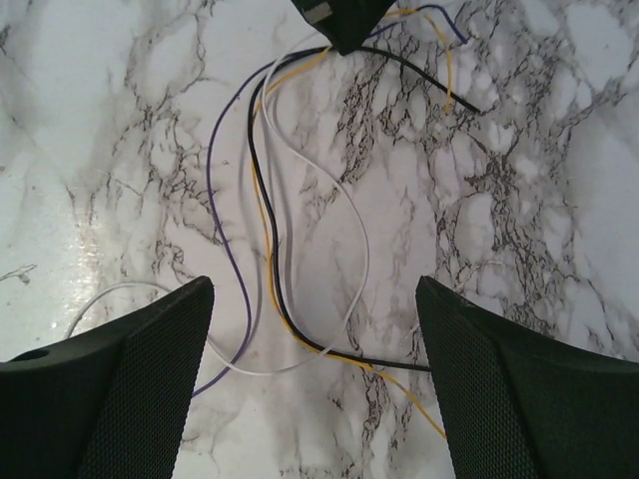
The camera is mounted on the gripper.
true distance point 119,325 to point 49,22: 21.6 cm
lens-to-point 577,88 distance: 23.8 cm
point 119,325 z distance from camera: 9.7 cm
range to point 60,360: 7.2 cm
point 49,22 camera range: 21.9 cm
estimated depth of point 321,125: 22.3 cm
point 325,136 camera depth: 22.2 cm
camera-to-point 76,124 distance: 21.2 cm
